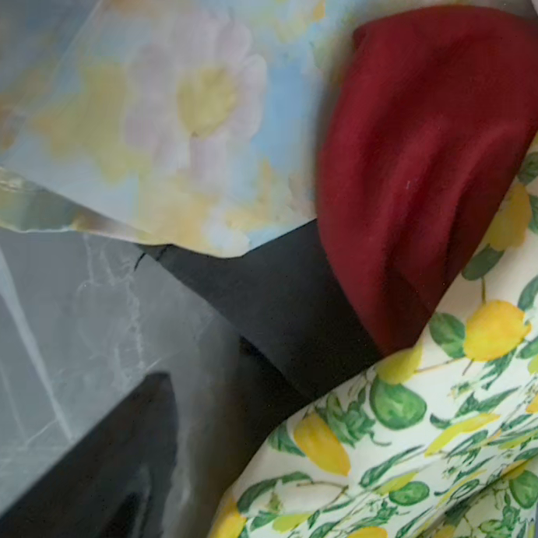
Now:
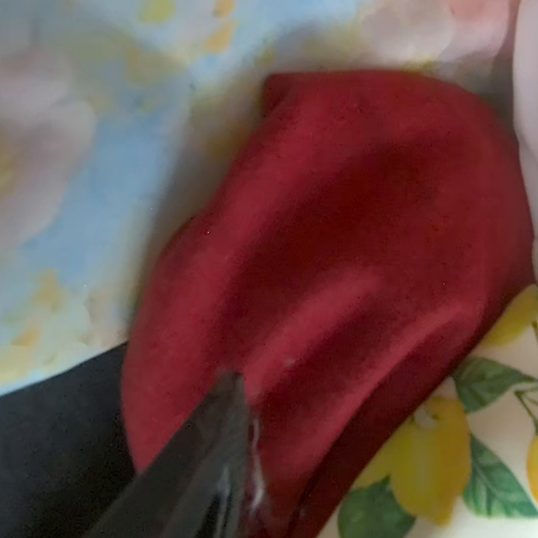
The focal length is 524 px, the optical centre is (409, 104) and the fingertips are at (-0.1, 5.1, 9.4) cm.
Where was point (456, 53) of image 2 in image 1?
out of view
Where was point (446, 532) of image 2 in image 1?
[523, 249]
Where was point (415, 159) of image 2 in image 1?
[458, 50]
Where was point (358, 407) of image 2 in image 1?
[457, 203]
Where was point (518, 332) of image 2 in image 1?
out of view
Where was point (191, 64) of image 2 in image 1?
[307, 29]
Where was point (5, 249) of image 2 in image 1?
[242, 141]
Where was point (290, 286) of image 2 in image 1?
[395, 139]
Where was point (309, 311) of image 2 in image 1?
[410, 151]
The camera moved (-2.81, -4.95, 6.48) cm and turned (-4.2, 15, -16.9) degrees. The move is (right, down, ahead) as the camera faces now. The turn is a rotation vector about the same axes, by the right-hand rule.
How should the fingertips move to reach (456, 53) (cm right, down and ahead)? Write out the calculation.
In image 1: out of view, so can't triangulate
Depth by eye ≈ 16.5 cm
Right of the camera = (x - centre x) × depth / focal length = (456 - 409) × 16.5 / 524 = 1.5 cm
Down from the camera = (y - centre y) × depth / focal length = (53 - 104) × 16.5 / 524 = -1.6 cm
Offset = (right, down, depth) - fingertips = (1.5, -1.6, 16.5) - (-0.1, 5.1, 9.4) = (1.6, -6.7, 7.1) cm
Between the fingers? no
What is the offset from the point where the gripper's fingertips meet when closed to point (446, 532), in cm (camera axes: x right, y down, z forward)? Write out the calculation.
In image 1: (523, 249)
Lens distortion: small
With the camera's turn undone = (523, 249) rotated by (4.2, -15, 16.9) degrees = (345, 213)
Parallax in y = 213 - 532 = -319 px
Pixels from centre = 213 - 104 = 109 px
Depth = (focal length × move down - pixels from centre × move ahead) / parallax = (524 × (-4.95) - 109 × 6.48) / (-319) = (-2593.8 - 706.32) / (-319) = -3300.12 / (-319) = 10.3 cm
Right of the camera ≈ 0.7 cm
Down from the camera ≈ 7.9 cm
Offset = (right, down, depth) - fingertips = (0.7, 7.9, 10.3) - (-0.1, 5.1, 9.4) = (0.8, 2.8, 0.9) cm
Between the fingers? no
